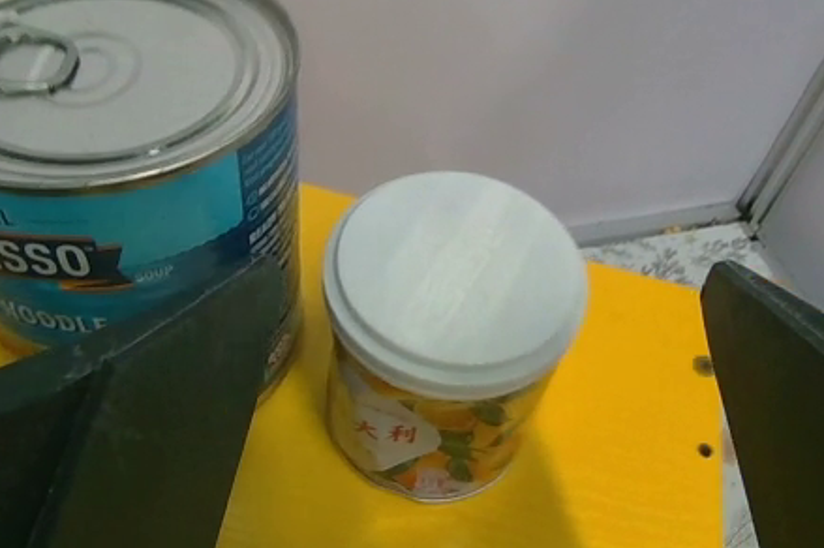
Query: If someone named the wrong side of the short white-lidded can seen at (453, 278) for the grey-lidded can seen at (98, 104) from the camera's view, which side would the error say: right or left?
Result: Right.
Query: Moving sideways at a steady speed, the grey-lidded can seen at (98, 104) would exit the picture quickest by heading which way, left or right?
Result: Left.
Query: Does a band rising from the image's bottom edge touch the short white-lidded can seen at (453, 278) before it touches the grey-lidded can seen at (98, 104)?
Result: Yes.
